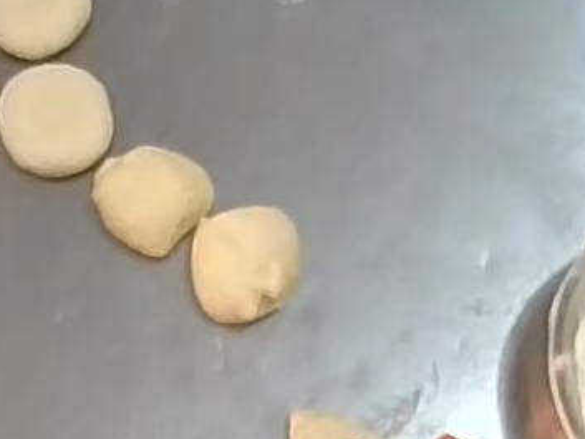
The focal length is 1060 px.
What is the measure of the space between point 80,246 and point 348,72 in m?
0.195

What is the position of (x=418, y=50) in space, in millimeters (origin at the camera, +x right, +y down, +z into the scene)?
(78, -105, 662)

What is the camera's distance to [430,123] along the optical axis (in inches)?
25.23

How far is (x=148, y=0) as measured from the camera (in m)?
0.677

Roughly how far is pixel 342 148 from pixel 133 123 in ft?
0.414

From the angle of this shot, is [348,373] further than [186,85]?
No

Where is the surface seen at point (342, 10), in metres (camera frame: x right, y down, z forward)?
(0.032, -0.132, 0.674)

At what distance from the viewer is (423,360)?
1.900 feet

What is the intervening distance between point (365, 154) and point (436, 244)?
0.222 feet

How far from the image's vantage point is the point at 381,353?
58.1 cm

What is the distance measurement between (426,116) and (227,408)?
21.2 cm

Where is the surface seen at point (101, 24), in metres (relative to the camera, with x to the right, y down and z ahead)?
(-0.121, -0.125, 0.667)

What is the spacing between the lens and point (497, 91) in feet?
2.139

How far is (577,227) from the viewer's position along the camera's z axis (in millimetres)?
616

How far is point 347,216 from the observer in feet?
2.015

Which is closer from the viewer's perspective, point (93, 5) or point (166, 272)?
point (166, 272)

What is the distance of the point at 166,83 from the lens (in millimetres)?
651

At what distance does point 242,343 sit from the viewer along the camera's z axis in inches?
22.86

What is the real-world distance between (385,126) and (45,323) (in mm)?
229

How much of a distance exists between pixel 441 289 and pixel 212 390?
0.452 ft
